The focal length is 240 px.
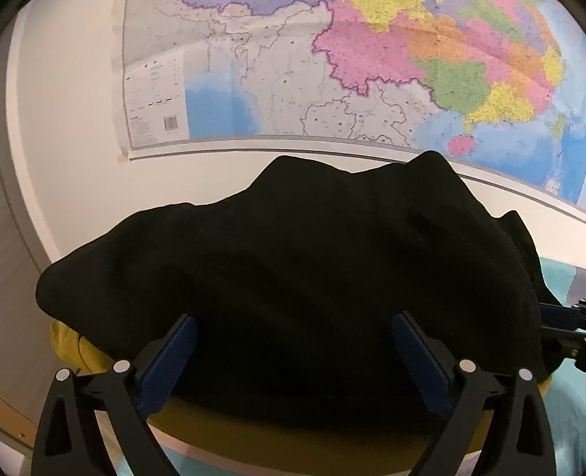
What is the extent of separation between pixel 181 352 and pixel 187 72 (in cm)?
31.0

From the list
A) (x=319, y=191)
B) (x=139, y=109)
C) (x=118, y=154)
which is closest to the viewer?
(x=319, y=191)

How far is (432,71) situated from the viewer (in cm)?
17.8

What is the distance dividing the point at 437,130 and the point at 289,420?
287 millimetres

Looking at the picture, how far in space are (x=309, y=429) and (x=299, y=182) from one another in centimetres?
16.7

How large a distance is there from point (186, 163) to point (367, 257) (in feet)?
0.930

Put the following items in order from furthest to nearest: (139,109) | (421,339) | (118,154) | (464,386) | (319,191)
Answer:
(118,154)
(139,109)
(319,191)
(421,339)
(464,386)

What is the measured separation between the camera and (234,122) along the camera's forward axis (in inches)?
10.38

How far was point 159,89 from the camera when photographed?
9.88 inches

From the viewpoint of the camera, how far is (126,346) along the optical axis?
9.5 cm

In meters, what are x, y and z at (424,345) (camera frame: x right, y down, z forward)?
(0.049, 0.039, 0.074)

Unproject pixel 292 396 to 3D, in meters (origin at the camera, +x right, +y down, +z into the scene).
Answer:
(0.000, 0.071, 0.093)

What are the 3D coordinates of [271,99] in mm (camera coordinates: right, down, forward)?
(-24, -156, 241)

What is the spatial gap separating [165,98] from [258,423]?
1.180 ft

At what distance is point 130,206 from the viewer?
38.0 cm

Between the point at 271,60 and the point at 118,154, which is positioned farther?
the point at 118,154

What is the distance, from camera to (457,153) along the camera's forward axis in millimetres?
220

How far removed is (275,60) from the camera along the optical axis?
0.699ft

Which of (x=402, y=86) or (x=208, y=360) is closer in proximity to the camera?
(x=208, y=360)

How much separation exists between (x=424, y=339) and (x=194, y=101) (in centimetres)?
32.9

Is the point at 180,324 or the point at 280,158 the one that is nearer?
the point at 180,324

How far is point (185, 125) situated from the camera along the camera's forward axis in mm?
276

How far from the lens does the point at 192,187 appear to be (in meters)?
0.328
